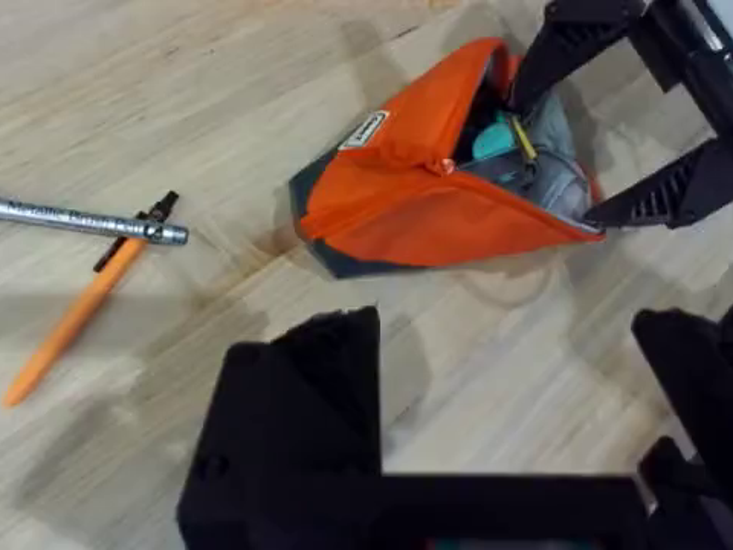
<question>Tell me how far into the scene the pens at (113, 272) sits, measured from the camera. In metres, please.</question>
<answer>It's roughly 0.322 metres from the lens.</answer>
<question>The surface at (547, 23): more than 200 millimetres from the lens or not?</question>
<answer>Yes.</answer>
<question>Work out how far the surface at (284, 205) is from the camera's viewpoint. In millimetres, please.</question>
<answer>It's roughly 376 millimetres from the lens.</answer>
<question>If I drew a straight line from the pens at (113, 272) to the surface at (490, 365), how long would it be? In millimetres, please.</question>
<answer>My estimate is 271 millimetres.</answer>
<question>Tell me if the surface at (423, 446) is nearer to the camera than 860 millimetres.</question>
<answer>Yes.</answer>
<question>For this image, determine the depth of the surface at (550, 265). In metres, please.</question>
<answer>0.460 metres from the camera.</answer>
